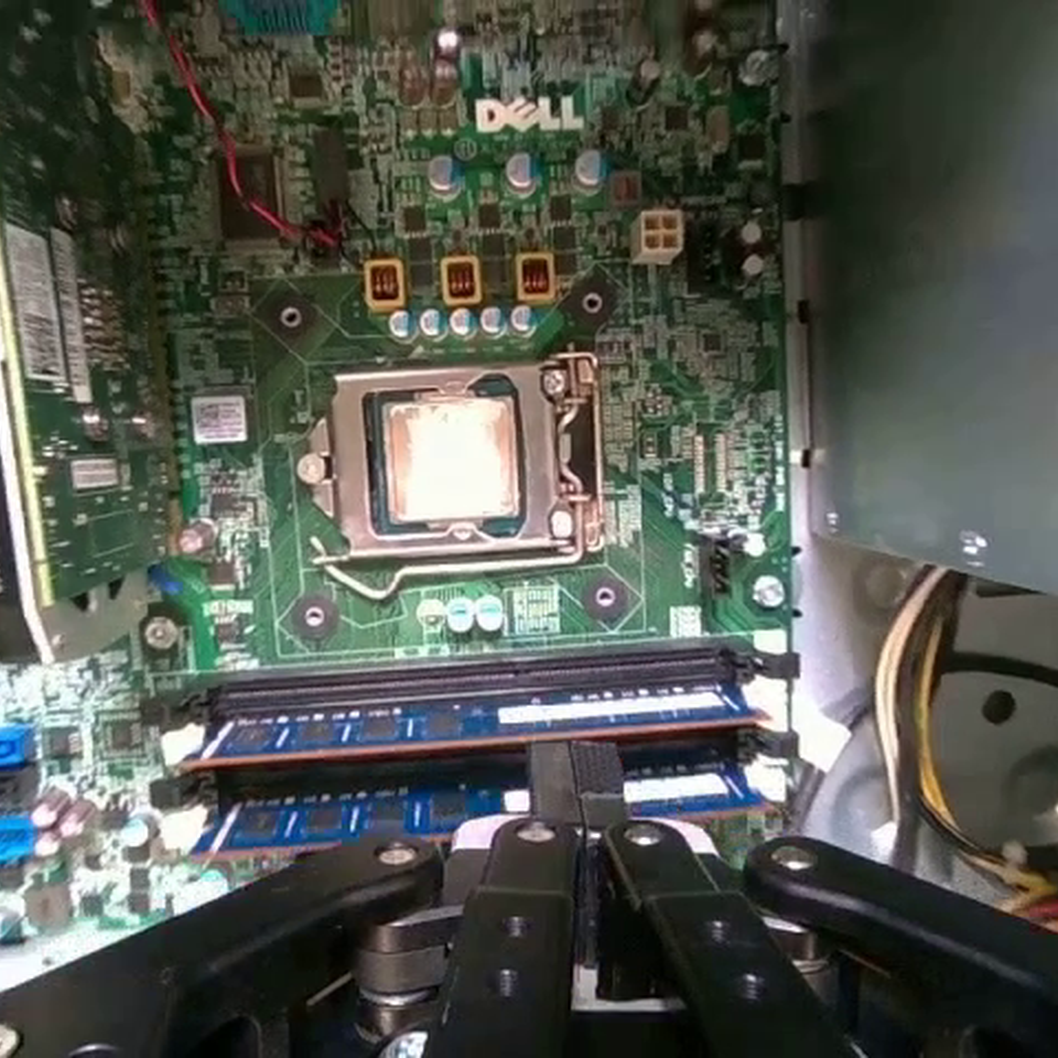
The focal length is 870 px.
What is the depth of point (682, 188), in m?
0.217
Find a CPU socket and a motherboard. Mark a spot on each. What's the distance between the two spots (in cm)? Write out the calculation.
CPU socket: at (463, 468), depth ≈ 21.6 cm
Motherboard: at (336, 336), depth ≈ 21.6 cm
Gap in the image plane ≈ 4.6 cm
Depth gap = 21.6 - 21.6 = 0.0 cm
Total distance = √(gap in the image plane² + depth gap²) = √(4.6² + 0.0²) = 4.6 cm
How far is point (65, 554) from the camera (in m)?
0.155
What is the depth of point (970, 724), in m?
0.247
